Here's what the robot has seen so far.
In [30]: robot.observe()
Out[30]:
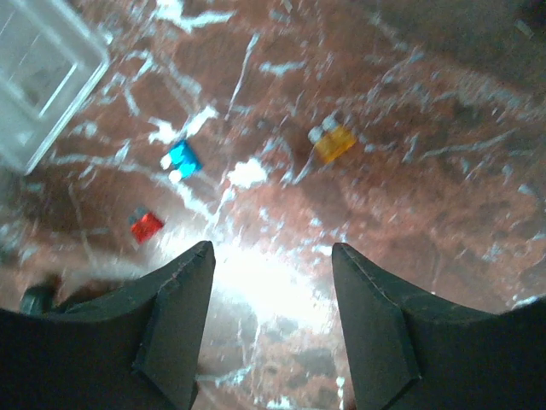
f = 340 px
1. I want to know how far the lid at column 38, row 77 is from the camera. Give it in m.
0.169 m
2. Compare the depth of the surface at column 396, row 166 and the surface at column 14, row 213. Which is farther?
the surface at column 14, row 213
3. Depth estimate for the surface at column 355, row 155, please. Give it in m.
0.174 m
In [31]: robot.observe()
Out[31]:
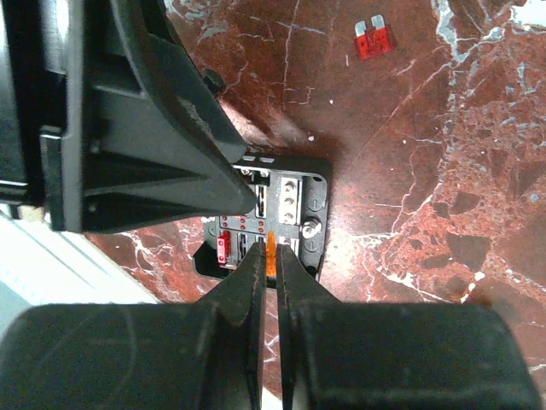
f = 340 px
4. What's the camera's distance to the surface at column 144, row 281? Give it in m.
0.301 m
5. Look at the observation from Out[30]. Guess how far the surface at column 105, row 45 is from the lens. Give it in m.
0.176 m
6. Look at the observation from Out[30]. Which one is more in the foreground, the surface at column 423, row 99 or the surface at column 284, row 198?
the surface at column 423, row 99
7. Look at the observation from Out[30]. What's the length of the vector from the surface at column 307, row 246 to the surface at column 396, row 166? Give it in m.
0.065 m
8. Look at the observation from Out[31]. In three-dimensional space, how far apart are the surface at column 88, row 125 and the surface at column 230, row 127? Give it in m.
0.086 m
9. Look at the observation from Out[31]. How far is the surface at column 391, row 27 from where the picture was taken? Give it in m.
0.173 m
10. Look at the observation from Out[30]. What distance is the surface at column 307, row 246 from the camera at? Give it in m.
0.192 m
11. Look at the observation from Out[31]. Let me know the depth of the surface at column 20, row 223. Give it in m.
0.318 m
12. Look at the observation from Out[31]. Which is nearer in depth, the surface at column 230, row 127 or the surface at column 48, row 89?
the surface at column 48, row 89
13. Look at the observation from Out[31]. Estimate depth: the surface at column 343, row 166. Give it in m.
0.210 m
